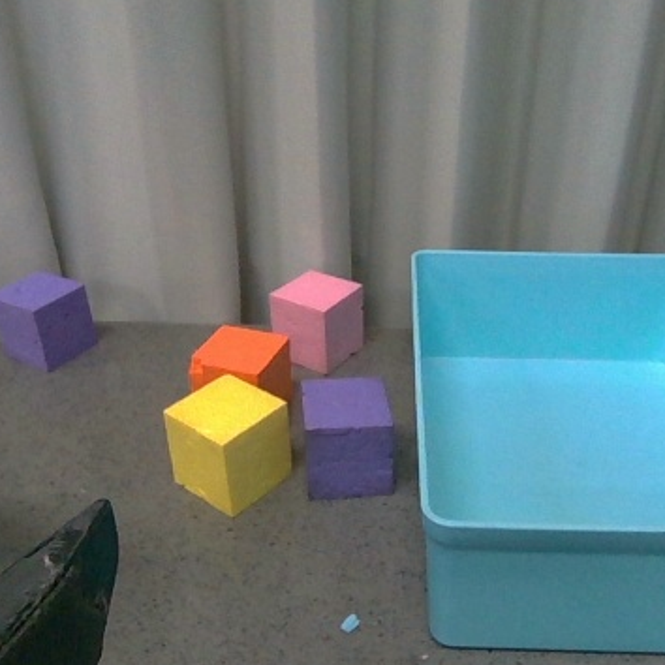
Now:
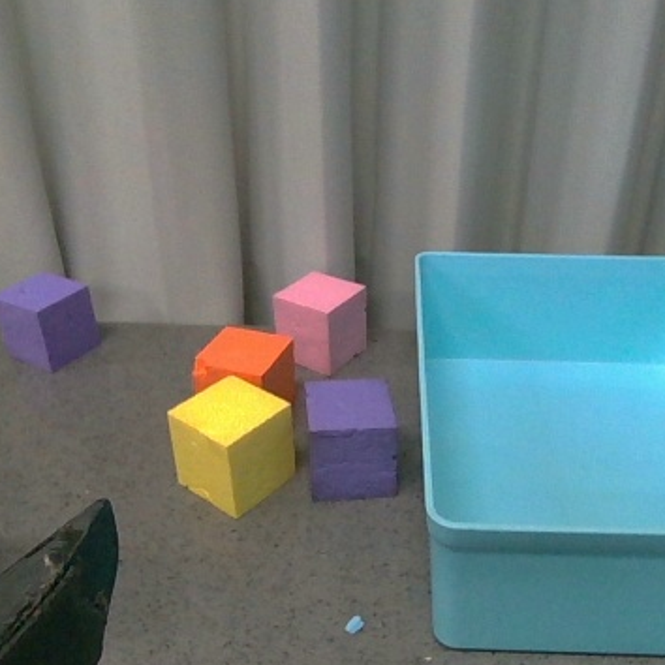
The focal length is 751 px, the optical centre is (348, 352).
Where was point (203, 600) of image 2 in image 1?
[199, 599]
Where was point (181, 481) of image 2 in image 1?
[177, 480]
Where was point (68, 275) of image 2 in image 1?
[65, 274]
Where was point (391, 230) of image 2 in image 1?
[388, 228]
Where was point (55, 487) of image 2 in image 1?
[51, 486]
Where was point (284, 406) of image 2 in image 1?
[280, 405]
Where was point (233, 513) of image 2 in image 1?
[230, 512]
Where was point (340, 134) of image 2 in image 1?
[337, 132]
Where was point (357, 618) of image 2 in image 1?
[353, 617]
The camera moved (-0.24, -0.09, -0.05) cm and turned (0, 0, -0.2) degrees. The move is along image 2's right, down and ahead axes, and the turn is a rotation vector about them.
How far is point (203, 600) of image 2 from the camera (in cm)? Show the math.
Same point in image 1: (199, 599)
Lens distortion: small
Without the rotation = (199, 599) rotated by (0, 0, 0.2) degrees = (198, 598)
Parallax in x = 198 - 203 = -5 px, too small to triangulate
Depth ≈ 43.7 cm
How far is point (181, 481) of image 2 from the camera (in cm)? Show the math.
Same point in image 1: (177, 480)
Lens distortion: small
Without the rotation = (177, 480) rotated by (0, 0, 0.2) degrees = (177, 479)
Parallax in x = 177 - 181 = -4 px, too small to triangulate
Depth ≈ 52.9 cm
